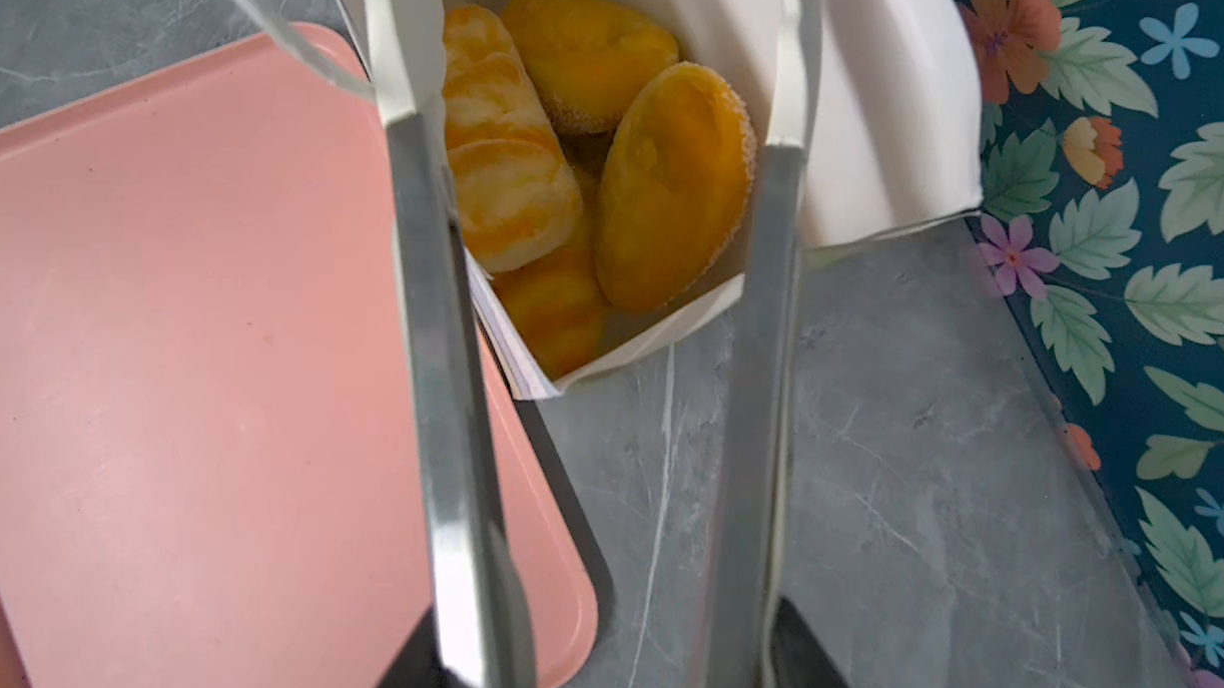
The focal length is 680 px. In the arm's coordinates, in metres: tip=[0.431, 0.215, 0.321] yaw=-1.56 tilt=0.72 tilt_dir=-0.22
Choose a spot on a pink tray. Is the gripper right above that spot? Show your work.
Pink tray: pixel (128, 301)
Where the gripper would land: (491, 470)
Error right in the image ≈ -0.199 m
Error up in the image ≈ 0.085 m
Image right, in the arm's axes = (cos(yaw), sin(yaw)) = (cos(-1.56), sin(-1.56)) = (0.011, -1.000)
Image up, in the arm's axes = (-sin(yaw), cos(yaw)) = (1.000, 0.011)
Move = error right · image right + error up · image up = -0.199 · (0.011, -1.000) + 0.085 · (1.000, 0.011) = (0.083, 0.200) m
New position = tip + move = (0.431, 0.215) + (0.083, 0.200) = (0.514, 0.415) m
Length of the move = √(0.083² + 0.200²) = 0.217 m
Lined up (within 0.02 m)? 0.217 ≥ 0.02, so no
